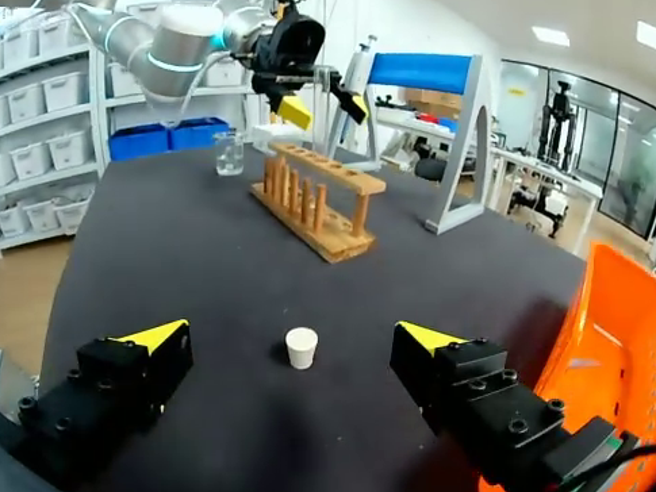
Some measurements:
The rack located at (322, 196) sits 319 millimeters from the camera.
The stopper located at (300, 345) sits 180 millimeters from the camera.
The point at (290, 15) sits 274 millimeters from the camera.
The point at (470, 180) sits 3541 millimeters from the camera.
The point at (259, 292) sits 259 millimeters from the camera.
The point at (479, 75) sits 307 millimeters from the camera.
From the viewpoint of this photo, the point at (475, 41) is 3528 millimeters away.
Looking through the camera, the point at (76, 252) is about 260 millimeters away.
